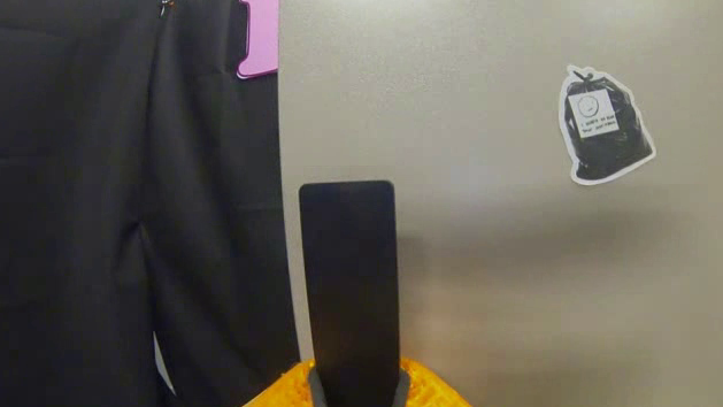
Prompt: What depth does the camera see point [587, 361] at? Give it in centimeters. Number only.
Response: 14.1

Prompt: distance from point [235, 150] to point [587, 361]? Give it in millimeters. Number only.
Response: 931

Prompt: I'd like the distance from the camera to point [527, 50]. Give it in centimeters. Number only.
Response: 14.4

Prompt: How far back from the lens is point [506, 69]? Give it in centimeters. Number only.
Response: 14.9

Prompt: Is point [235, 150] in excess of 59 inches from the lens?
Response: No.

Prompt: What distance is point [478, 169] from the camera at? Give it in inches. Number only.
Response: 6.2

